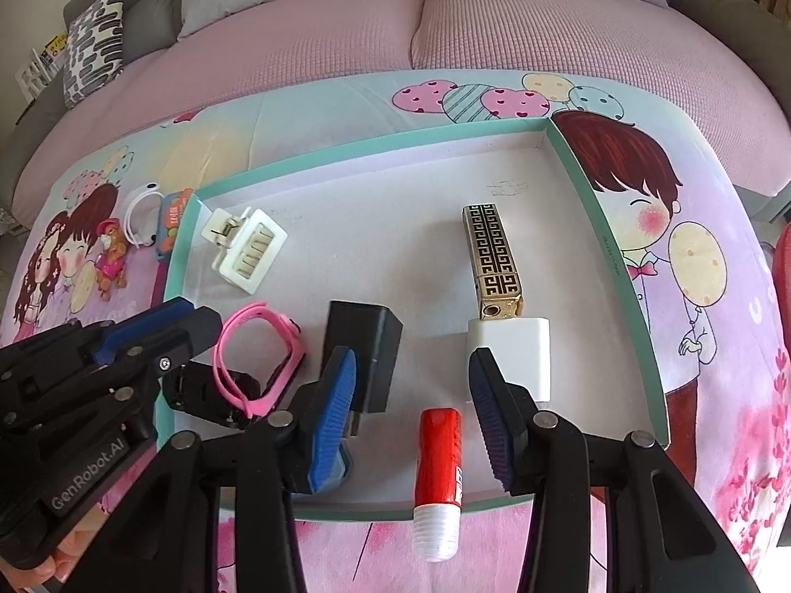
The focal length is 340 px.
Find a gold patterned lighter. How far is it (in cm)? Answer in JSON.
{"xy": [498, 287], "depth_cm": 15.3}
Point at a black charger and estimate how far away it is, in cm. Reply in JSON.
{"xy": [367, 329], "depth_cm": 15.3}
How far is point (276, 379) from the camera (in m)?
0.169
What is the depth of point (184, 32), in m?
0.561
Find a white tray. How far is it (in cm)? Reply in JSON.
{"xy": [373, 227], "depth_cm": 22.5}
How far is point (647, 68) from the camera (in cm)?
31.1
